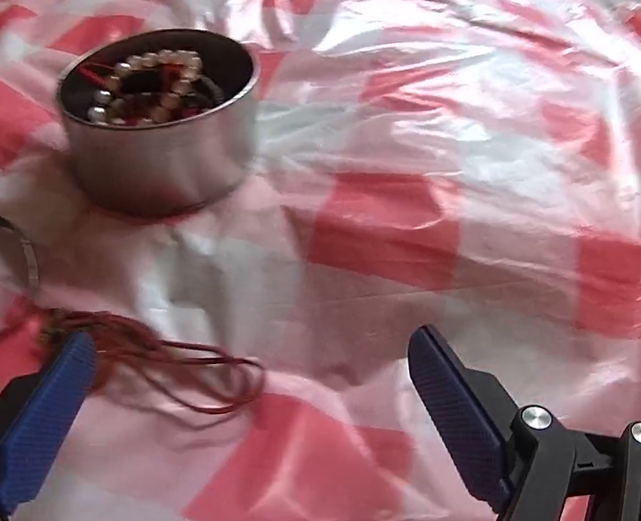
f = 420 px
Question: i need the depth for point x=477, y=267
[centimeters] Roughly is fine. Return JSON.
Answer: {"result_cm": 15}

Question: i need the depth for point x=168, y=507
[centimeters] Roughly is fine. Return JSON.
Answer: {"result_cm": 11}

Question: i need the depth for point x=219, y=293
[centimeters] Roughly is fine. Return JSON.
Answer: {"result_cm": 15}

Question: i need the depth for point x=316, y=515
[centimeters] Roughly is fine. Return JSON.
Answer: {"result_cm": 11}

Question: i need the depth for point x=129, y=277
[centimeters] Roughly is fine. Return JSON.
Answer: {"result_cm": 15}

Question: i need the depth for point x=497, y=87
[centimeters] Roughly is fine. Return JSON.
Answer: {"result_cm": 23}

